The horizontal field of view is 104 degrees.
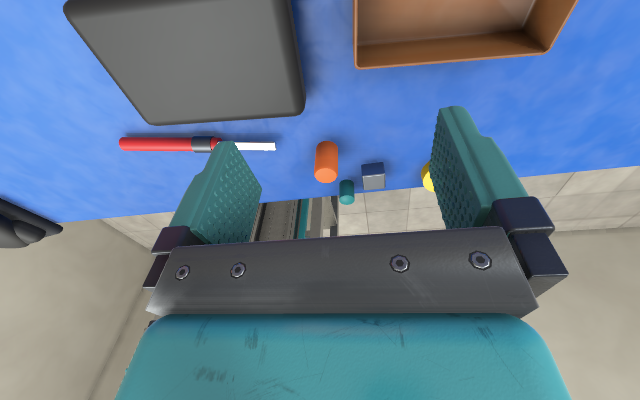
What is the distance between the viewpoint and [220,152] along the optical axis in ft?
0.388

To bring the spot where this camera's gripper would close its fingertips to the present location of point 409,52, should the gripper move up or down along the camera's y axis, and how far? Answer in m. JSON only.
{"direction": "up", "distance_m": 0.130}

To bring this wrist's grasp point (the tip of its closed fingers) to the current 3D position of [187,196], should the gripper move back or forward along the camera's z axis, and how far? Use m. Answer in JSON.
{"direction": "back", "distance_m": 0.025}

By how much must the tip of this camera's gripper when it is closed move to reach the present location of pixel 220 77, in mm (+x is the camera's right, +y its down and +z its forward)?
(-117, -112, 147)

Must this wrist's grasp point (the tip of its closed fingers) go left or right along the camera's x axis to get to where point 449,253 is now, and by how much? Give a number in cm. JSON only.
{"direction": "right", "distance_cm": 2.4}

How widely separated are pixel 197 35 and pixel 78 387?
2.787m

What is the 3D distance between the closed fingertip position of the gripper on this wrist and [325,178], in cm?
24.5

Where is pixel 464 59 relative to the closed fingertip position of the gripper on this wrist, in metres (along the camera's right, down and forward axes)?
(0.131, -0.112, 0.111)

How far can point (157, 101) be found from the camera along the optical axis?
0.303 m

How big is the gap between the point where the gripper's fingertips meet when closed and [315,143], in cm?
27.9

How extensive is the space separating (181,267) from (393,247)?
6.1cm

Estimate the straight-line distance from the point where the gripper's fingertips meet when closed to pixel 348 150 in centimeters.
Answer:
28.7

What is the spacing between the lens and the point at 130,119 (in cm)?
38.0

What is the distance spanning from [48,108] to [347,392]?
54.9cm

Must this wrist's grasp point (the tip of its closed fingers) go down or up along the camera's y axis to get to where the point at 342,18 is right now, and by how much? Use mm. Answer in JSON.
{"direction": "up", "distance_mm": 169}

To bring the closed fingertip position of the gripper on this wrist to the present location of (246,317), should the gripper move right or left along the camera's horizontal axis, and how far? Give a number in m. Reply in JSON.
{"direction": "left", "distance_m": 0.026}

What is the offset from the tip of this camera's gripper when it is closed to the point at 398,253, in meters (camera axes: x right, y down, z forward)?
(0.012, 0.036, -0.066)

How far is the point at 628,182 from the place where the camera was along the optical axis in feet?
4.847

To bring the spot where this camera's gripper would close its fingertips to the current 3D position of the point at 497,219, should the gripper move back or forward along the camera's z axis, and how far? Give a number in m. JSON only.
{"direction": "back", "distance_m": 0.059}

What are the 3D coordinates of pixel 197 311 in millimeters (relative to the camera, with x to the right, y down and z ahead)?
(-32, 29, 66)
